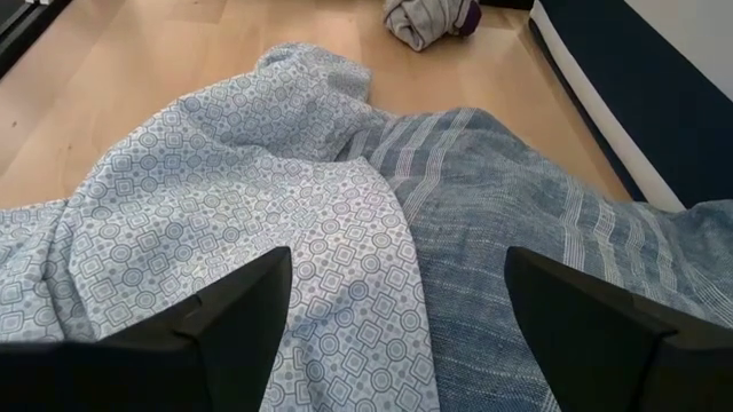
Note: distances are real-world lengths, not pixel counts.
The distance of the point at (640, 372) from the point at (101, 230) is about 183mm.
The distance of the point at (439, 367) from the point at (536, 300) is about 44mm.
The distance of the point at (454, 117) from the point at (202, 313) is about 186mm.
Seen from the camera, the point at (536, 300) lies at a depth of 90mm.
